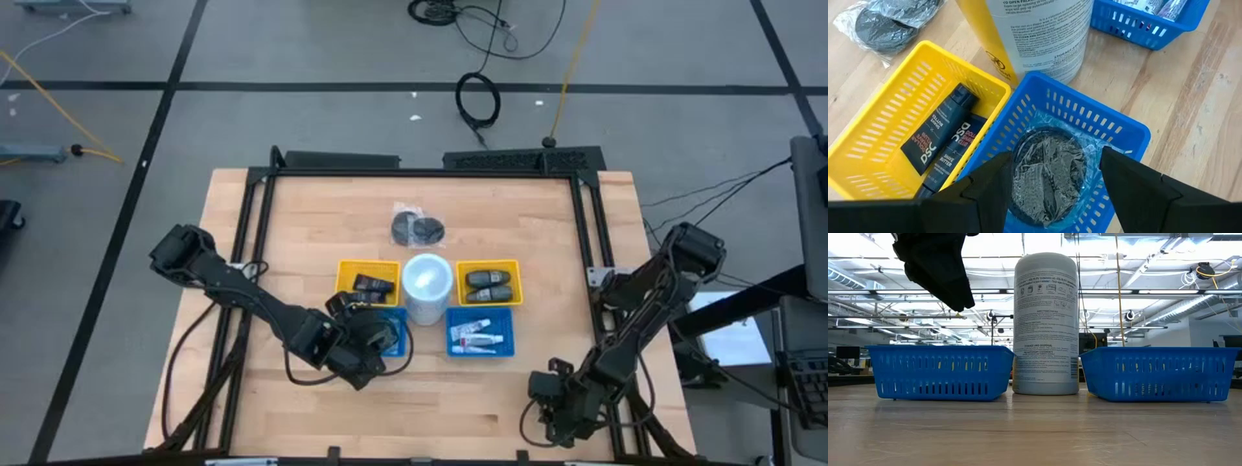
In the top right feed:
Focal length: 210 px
- Figure out the distance from the fingertips to the blue basket at <1087, 116>.
A: 9.0 centimeters
B: 2.4 centimeters
C: 4.6 centimeters
- A
